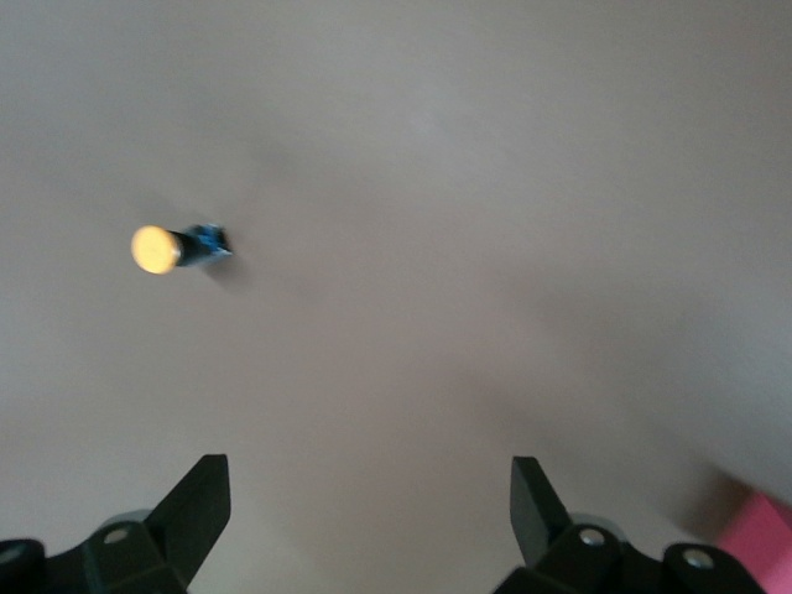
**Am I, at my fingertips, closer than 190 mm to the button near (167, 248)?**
No

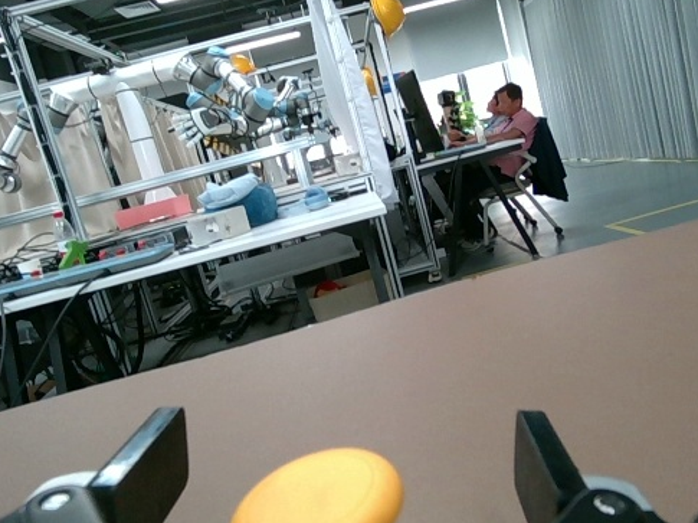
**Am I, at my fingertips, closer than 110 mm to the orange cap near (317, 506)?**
Yes

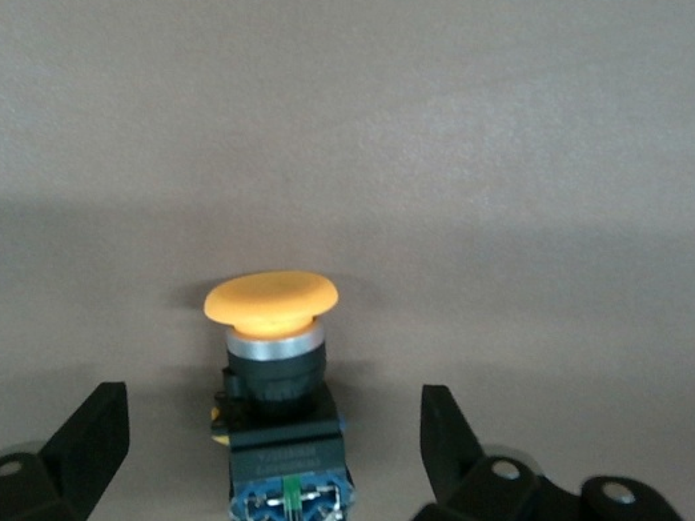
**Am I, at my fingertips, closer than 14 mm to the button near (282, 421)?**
No

